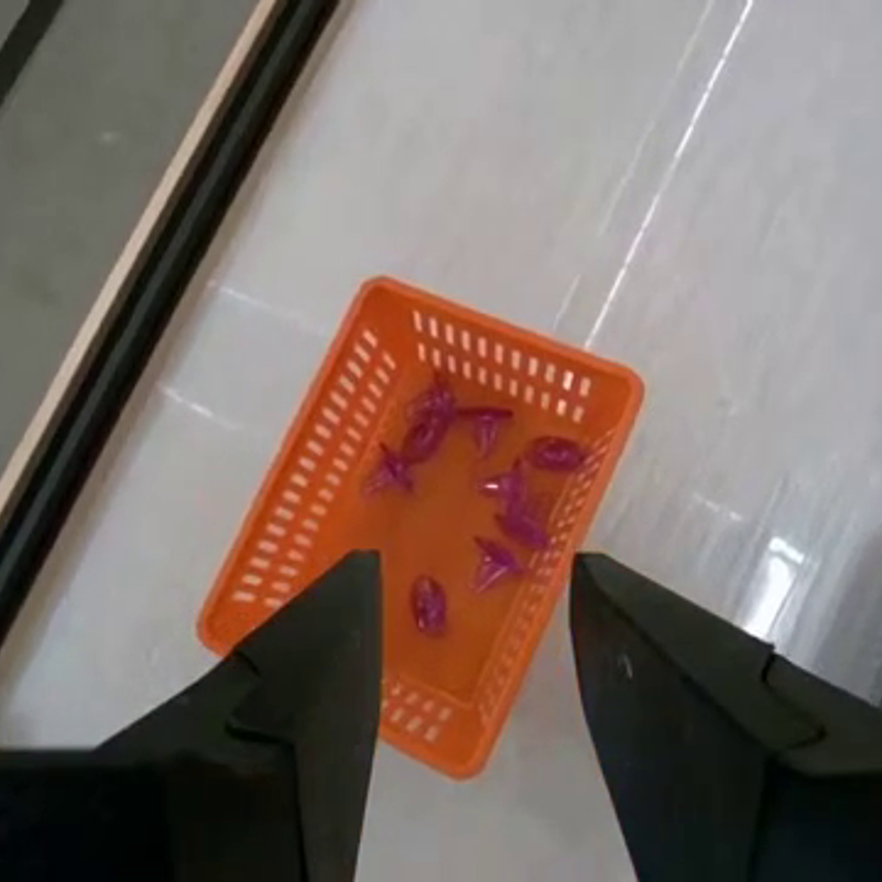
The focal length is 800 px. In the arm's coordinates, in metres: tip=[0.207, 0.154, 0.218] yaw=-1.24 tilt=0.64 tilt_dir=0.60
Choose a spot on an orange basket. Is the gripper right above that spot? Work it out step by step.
Orange basket: at (412, 334)
Spot straight below the gripper: (532, 634)
Gap right in the picture ≈ -0.045 m
Gap up in the picture ≈ 0.121 m
Picture right, in the arm's axes = (cos(yaw), sin(yaw)) = (cos(-1.24), sin(-1.24)) = (0.325, -0.946)
Picture up, in the arm's axes = (-sin(yaw), cos(yaw)) = (0.946, 0.325)
Move = gap right × picture right + gap up × picture up = -0.045 × (0.325, -0.946) + 0.121 × (0.946, 0.325) = (0.100, 0.082) m
Target = tip + move = (0.207, 0.154) + (0.100, 0.082) = (0.307, 0.236) m
Distance to move = √(0.100² + 0.082²) = 0.129 m
Lined up (within 0.02 m)? 0.129 ≥ 0.02, so no
